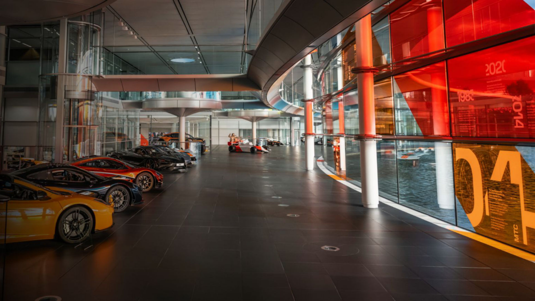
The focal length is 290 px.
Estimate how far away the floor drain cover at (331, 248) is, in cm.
515.2
